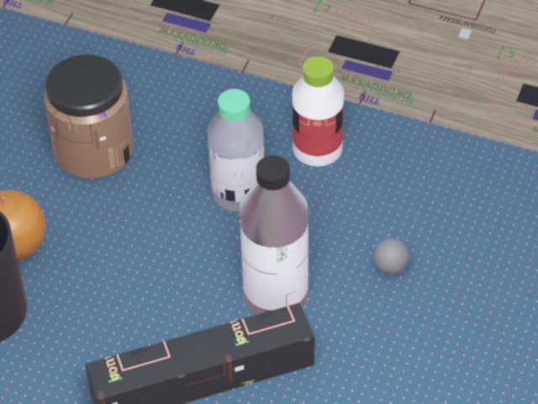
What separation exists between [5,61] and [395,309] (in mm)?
534

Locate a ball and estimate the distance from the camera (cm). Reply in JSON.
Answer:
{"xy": [391, 256], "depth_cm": 158.4}

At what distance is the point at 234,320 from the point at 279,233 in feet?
0.45

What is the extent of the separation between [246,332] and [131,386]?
118 mm

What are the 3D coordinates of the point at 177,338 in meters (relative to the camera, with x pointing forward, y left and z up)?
(1.507, 0.083, -0.124)

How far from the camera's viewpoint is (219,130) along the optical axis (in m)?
1.59

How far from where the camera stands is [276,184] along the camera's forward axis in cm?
145.2

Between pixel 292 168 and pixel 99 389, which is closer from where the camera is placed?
pixel 99 389

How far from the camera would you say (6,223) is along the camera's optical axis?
1514 millimetres

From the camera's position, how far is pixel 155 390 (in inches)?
58.46

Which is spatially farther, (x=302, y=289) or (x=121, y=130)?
(x=121, y=130)

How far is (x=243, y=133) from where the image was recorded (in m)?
1.59

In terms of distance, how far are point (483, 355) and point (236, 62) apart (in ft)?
5.25

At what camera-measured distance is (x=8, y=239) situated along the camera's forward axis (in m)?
1.50

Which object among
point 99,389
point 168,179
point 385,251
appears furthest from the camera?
point 168,179

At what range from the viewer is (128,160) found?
1.70m

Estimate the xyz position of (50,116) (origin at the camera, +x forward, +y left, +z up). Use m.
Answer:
(1.647, 0.218, 0.085)

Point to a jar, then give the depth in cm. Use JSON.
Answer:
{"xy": [88, 116], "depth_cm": 162.4}

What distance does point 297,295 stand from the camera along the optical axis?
1560mm
